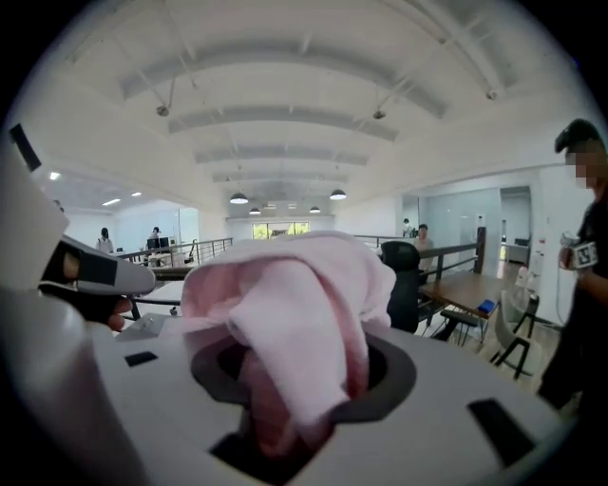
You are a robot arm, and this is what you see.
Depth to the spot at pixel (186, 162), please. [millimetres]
3004 millimetres.
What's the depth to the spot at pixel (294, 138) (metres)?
3.311 metres.
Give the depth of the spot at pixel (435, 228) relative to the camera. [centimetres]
373.2 centimetres.
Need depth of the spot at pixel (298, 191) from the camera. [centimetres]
628.7 centimetres.
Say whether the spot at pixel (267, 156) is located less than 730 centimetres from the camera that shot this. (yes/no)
Yes.
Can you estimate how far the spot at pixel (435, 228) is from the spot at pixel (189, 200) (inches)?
303.0 inches.
